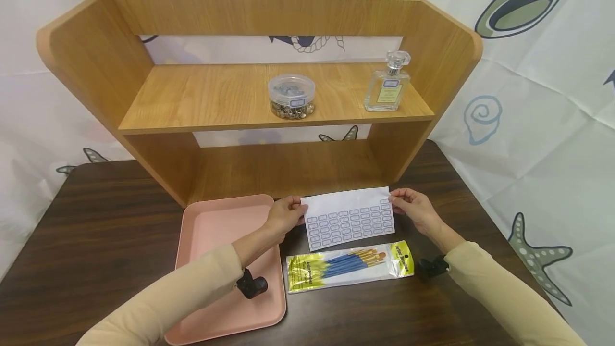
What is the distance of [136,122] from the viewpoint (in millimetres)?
326

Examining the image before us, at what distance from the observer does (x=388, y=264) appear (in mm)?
469

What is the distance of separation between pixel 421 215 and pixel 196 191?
49.8 centimetres

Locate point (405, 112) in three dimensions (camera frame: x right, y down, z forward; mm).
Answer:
(149, -110, 378)

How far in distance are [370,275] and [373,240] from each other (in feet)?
0.284

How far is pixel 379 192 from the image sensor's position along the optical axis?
1.670 feet

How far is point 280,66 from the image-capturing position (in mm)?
456

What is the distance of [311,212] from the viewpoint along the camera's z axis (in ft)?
1.548

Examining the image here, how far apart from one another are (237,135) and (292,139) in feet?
0.491

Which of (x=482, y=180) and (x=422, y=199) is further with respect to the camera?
(x=482, y=180)

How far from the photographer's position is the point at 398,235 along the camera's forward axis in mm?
524

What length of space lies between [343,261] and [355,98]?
1.140 ft

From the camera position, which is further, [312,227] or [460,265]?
[312,227]

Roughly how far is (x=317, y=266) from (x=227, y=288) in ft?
0.637

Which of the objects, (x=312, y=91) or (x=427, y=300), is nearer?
(x=312, y=91)

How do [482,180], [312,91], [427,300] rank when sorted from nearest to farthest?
[312,91] < [427,300] < [482,180]

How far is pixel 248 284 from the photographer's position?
13.34 inches

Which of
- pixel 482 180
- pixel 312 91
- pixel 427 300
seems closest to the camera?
pixel 312 91

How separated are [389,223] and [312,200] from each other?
0.609 feet

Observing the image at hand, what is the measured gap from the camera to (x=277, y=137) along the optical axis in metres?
0.639

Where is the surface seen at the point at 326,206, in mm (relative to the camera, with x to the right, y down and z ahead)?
(25, 78, 485)

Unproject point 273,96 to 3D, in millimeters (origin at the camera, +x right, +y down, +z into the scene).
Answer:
(-60, -124, 337)

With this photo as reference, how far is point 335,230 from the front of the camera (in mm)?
490
